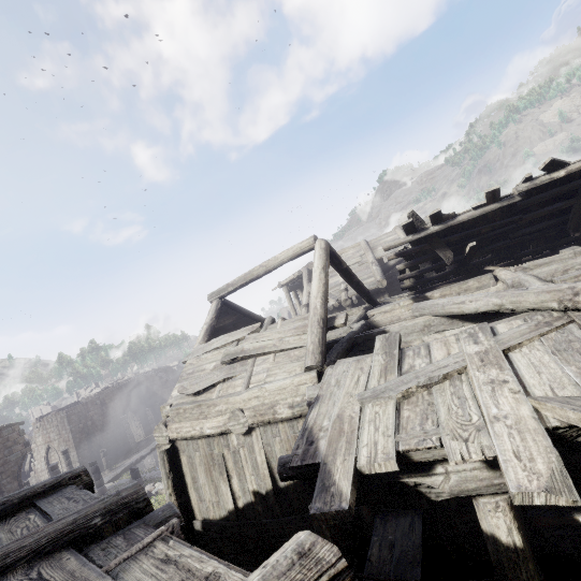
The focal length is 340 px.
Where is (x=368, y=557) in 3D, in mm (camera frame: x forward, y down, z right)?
(6027, 4604, 1337)

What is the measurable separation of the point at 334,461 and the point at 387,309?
356 inches

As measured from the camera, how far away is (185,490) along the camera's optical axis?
29.2 ft

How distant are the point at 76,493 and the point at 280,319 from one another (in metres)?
6.42

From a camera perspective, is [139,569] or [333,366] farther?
[333,366]

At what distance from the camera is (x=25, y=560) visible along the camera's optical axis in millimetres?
2396

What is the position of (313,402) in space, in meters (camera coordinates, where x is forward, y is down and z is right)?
(6.14, 1.98, 0.39)

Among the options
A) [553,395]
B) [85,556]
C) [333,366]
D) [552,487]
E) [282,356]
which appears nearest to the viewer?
[85,556]

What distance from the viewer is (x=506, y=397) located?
13.3ft

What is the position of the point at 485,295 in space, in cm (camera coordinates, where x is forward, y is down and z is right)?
(676, 11, 378)

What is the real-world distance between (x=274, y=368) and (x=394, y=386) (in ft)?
11.3

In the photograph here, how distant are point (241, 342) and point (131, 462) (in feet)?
94.3

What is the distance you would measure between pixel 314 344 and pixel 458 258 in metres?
7.54

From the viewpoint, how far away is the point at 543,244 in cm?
1220

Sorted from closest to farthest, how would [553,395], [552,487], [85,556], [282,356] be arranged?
[85,556] < [552,487] < [553,395] < [282,356]

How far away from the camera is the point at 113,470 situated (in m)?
32.1

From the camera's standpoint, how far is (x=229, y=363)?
9253 mm

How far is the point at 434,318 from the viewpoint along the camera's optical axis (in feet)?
27.7

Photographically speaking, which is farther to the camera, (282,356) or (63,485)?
(282,356)

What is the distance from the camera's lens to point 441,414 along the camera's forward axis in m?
4.30

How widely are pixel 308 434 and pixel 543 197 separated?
9730 mm

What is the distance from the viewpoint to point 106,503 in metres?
2.88

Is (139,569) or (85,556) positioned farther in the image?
(85,556)
